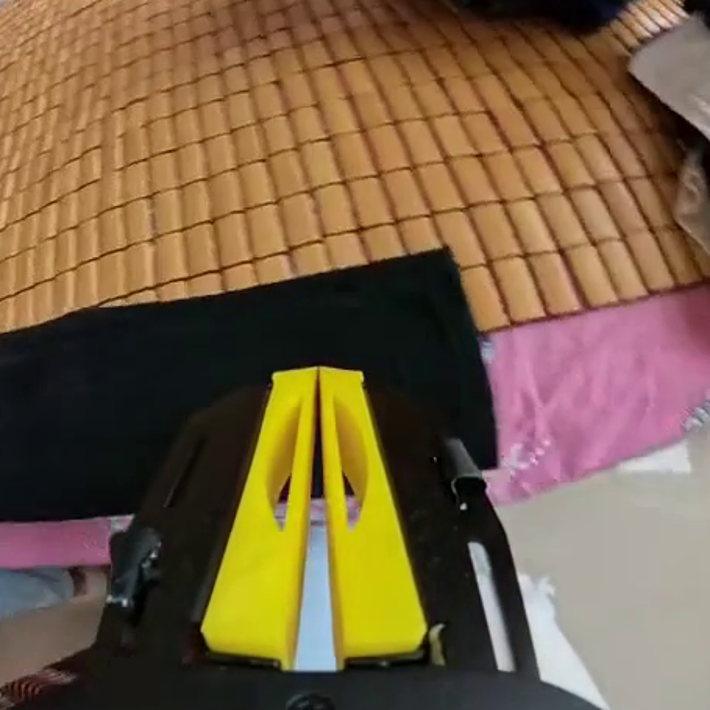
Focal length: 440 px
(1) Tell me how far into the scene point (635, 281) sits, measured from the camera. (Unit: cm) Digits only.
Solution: 22.4
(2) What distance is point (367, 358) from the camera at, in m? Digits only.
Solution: 0.221
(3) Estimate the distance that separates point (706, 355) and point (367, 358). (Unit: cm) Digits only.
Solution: 20.5
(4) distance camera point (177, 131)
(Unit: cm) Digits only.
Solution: 28.6
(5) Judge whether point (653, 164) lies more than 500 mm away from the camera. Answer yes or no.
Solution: No.
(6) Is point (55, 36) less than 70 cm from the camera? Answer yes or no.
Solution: Yes.
